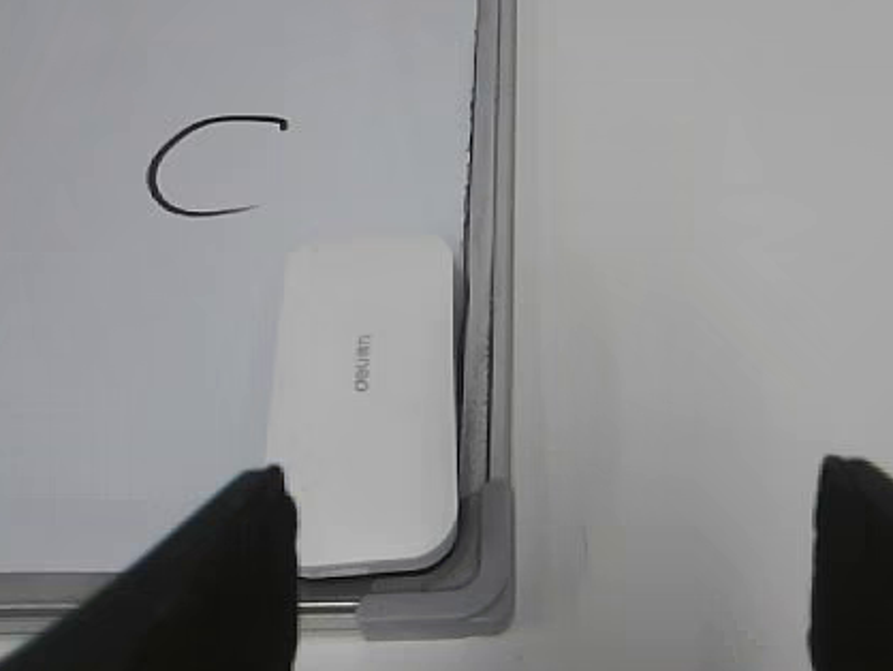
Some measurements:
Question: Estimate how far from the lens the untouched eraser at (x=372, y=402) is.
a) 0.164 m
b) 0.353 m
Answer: b) 0.353 m

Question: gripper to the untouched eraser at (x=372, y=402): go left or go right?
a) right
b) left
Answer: b) left

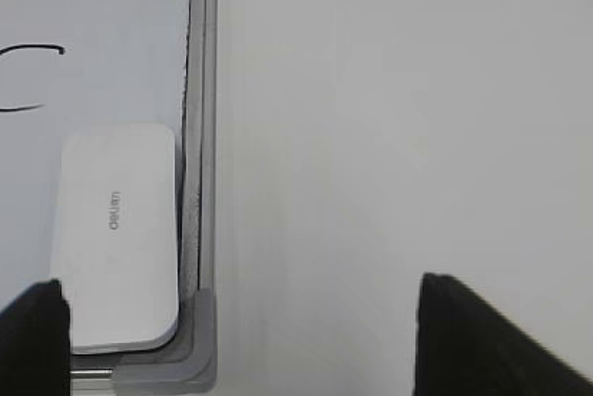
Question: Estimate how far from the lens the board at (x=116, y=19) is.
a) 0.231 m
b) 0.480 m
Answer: b) 0.480 m

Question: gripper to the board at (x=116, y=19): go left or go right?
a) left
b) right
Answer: a) left

